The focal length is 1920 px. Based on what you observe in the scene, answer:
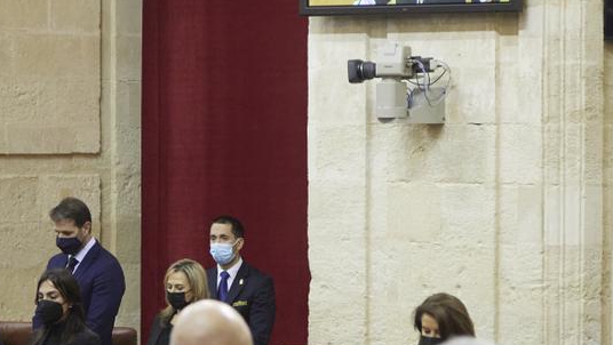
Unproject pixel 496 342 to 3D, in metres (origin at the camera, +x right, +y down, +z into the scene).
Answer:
(0.90, 0.81, 9.14)

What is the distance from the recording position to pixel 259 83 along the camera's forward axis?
11.7 metres

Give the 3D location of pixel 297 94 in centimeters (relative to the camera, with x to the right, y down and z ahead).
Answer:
(-5, -47, 1154)

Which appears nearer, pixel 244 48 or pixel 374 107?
pixel 374 107

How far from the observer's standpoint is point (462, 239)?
9360 mm

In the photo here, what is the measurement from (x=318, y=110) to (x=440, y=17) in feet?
2.81

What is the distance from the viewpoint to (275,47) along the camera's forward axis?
38.2 ft

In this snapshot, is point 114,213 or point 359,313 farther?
point 114,213

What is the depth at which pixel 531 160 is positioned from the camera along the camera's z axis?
361 inches

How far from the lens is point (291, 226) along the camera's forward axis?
11.6 meters

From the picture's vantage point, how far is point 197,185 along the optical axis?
12.0 meters

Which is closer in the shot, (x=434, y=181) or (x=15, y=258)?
(x=434, y=181)

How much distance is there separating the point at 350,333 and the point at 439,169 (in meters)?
0.97

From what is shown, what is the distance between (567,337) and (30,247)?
3.89 meters

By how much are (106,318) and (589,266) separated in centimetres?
250

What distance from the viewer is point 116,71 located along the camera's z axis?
12051 mm

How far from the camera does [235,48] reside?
11.8 m

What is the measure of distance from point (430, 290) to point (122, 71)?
3403 mm

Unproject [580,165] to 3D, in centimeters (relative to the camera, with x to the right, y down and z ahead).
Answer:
(129, -3, 913)

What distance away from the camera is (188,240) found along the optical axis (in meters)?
12.1

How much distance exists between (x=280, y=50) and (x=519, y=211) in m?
2.84
